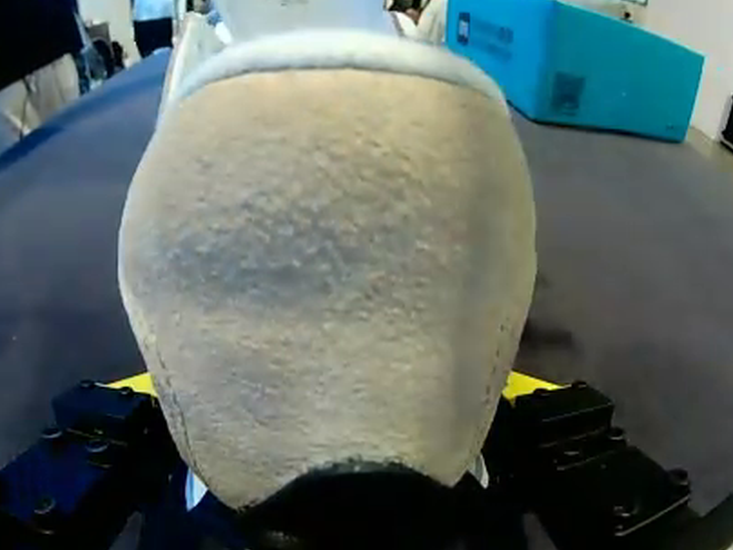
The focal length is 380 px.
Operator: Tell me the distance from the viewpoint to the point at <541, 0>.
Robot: about 295 mm
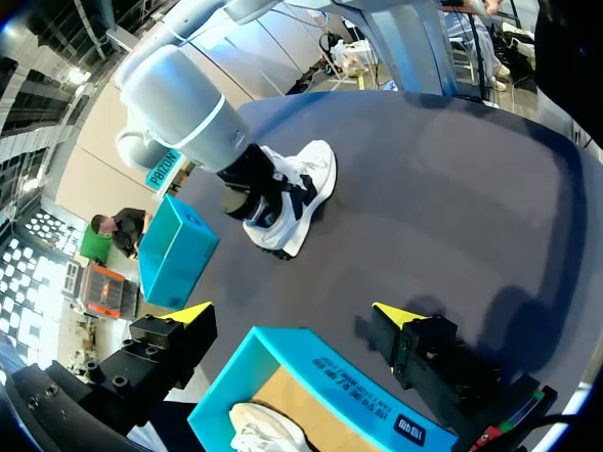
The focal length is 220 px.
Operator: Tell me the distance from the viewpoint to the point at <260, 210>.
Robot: about 388 mm
